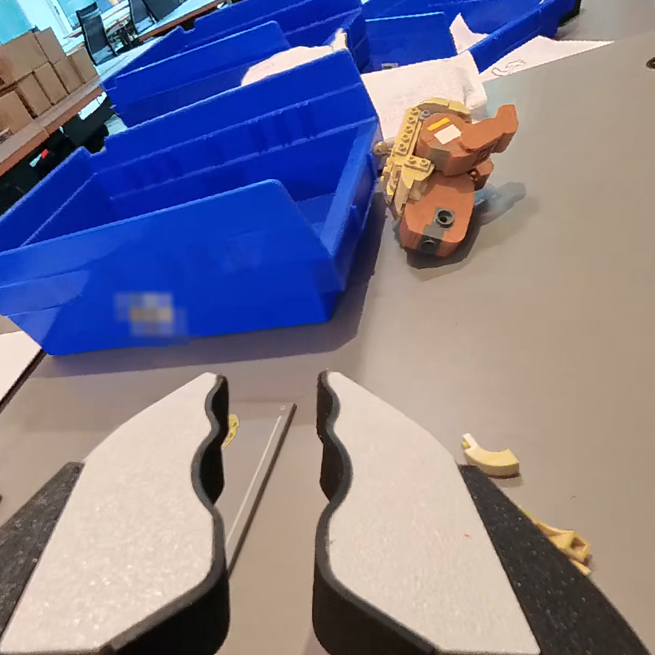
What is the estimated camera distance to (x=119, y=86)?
26.86 inches

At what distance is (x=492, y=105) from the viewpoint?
52.4 cm

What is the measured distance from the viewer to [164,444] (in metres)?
0.092

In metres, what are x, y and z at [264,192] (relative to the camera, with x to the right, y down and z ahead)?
(-0.035, -0.065, 0.268)

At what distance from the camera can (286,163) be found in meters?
0.472

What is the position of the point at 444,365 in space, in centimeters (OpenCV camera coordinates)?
(6.1, 2.4, 27.4)

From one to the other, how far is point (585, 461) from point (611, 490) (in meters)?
0.016

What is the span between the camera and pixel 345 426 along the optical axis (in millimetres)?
102

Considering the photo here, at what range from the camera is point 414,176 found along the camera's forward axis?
0.348 meters

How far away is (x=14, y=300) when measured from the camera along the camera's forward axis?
1.193ft

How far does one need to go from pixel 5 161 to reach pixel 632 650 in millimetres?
2230

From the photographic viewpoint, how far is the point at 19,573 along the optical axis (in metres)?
0.061
